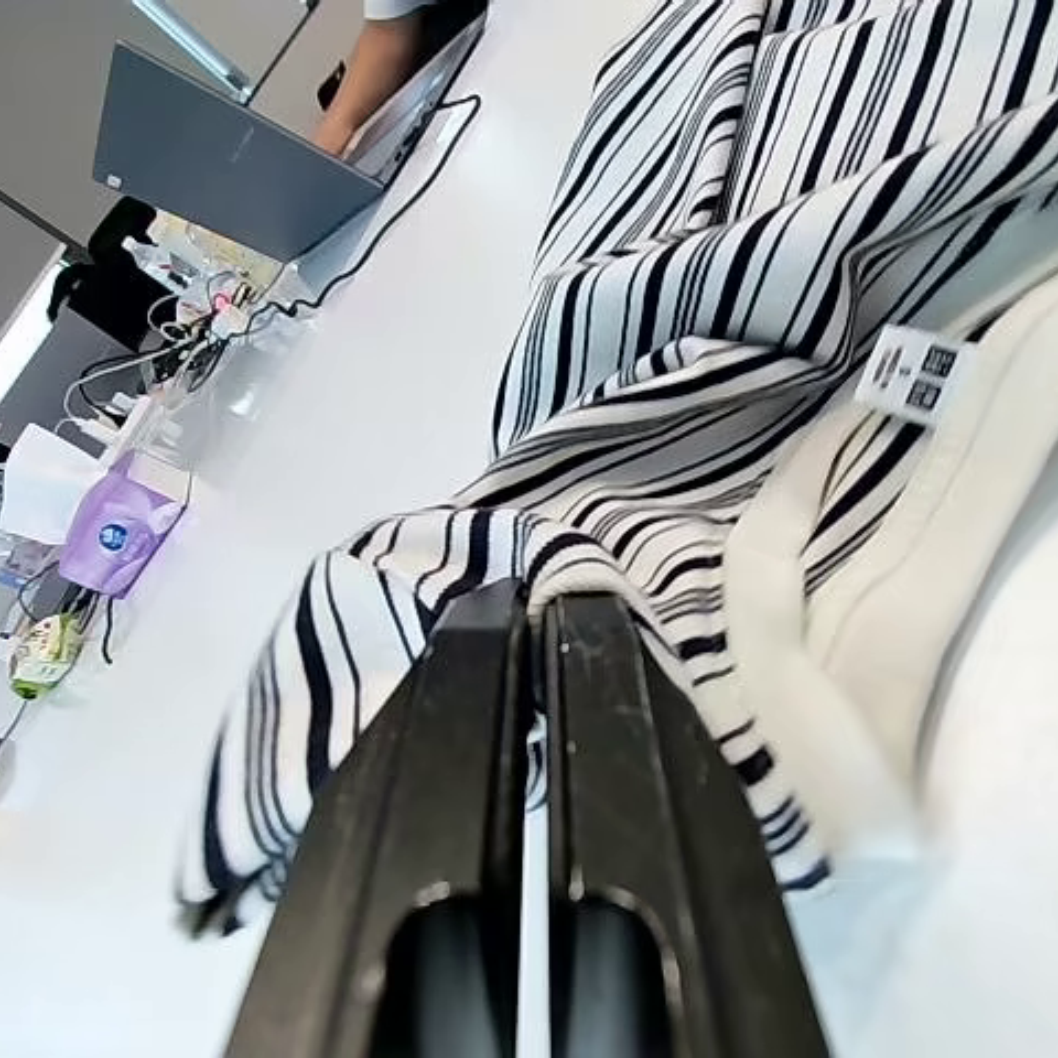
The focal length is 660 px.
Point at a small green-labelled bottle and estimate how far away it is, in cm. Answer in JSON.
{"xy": [49, 649], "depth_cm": 68.5}
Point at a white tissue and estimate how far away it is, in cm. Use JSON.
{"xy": [54, 472], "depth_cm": 65.9}
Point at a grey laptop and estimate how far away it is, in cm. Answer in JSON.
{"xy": [234, 175], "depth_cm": 74.4}
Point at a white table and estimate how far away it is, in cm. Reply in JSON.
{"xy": [402, 422], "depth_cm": 37.8}
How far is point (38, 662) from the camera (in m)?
0.683
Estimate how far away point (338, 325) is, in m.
0.586
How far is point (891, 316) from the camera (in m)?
0.133
